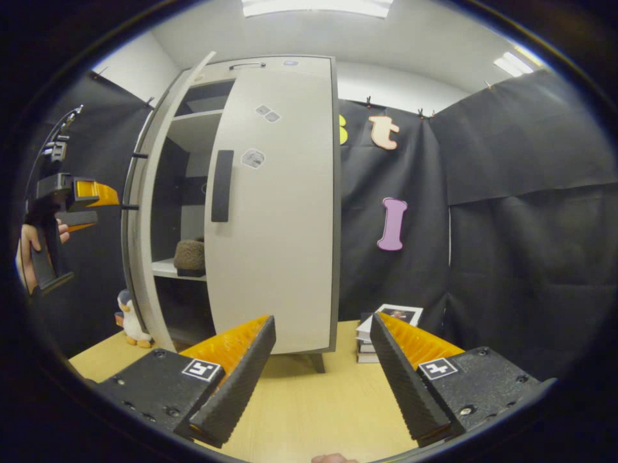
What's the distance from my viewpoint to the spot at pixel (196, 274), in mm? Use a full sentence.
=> The picture puts the spot at pixel (196, 274) at a depth of 384 millimeters.
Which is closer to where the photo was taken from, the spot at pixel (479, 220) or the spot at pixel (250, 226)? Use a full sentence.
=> Measured from the camera, the closer of the spot at pixel (479, 220) and the spot at pixel (250, 226) is the spot at pixel (250, 226).
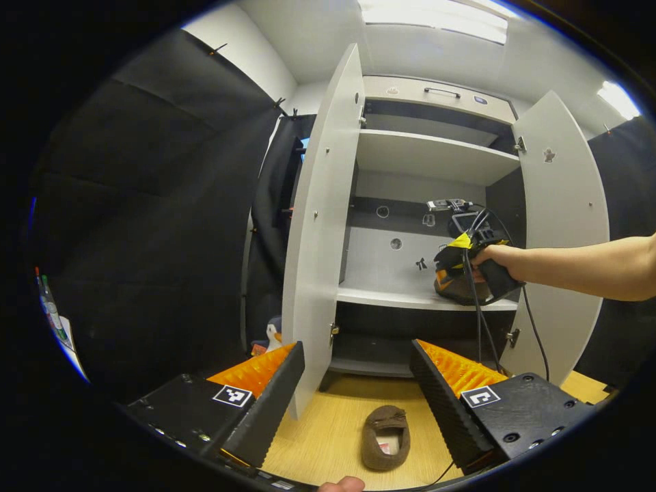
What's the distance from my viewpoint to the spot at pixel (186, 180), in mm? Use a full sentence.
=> The picture puts the spot at pixel (186, 180) at a depth of 756 millimeters.
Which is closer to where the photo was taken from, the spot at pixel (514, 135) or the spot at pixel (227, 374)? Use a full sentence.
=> Measured from the camera, the closer of the spot at pixel (514, 135) and the spot at pixel (227, 374) is the spot at pixel (227, 374).
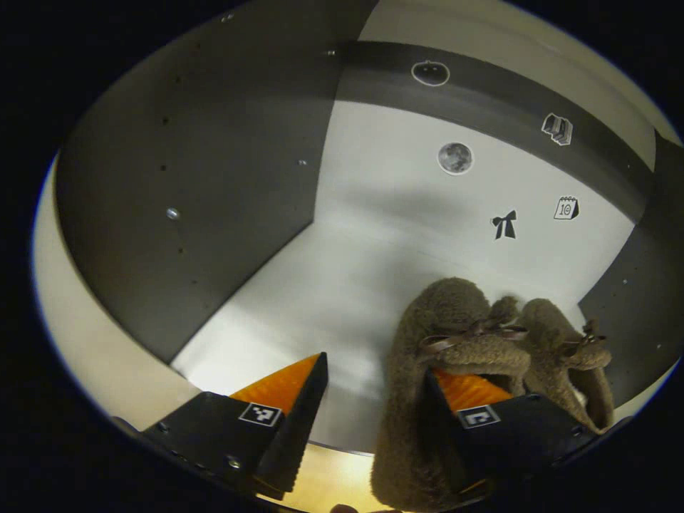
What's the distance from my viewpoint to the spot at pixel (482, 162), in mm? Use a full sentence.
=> The picture puts the spot at pixel (482, 162) at a depth of 194 millimeters.
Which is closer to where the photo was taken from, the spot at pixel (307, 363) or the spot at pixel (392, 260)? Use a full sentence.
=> Measured from the camera, the closer of the spot at pixel (307, 363) and the spot at pixel (392, 260) is the spot at pixel (307, 363).
